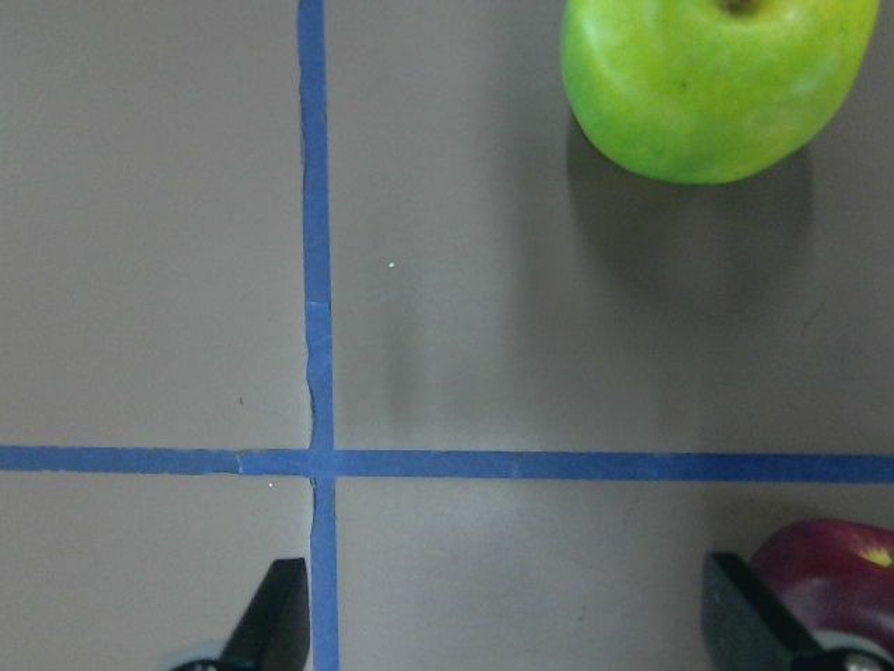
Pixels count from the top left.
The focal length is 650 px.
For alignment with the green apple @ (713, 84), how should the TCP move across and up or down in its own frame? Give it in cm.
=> In the gripper frame, pointing the fingers straight at the green apple @ (713, 84) calls for a shift of 5.1 centimeters right and 11.8 centimeters up.
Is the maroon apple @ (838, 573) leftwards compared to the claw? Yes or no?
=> No
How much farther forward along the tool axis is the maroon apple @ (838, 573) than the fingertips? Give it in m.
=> Counting only the direction the gripper points, the maroon apple @ (838, 573) is ahead of the jaw tips by 0.016 meters.
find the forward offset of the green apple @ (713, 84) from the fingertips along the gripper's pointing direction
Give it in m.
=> Along where the gripper points, the separation between its tips and the green apple @ (713, 84) is 0.010 meters.
